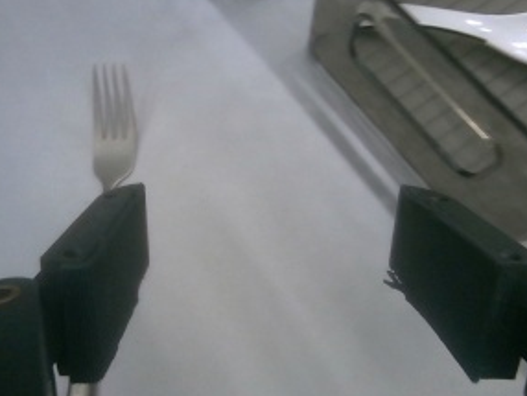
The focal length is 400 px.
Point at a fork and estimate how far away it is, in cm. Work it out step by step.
Pixel: (113, 102)
Edge pixels: (94, 128), (135, 128)
Size in pixels = 135 - 94 = 41 px
Actual size ~ 2.4 cm
Distance from the camera = focal length * actual size / size in pixels = 400 * 2.4 / 41 = 23.4 cm
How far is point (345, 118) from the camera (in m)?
0.221
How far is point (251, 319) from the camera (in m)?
0.191
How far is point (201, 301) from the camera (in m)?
0.195
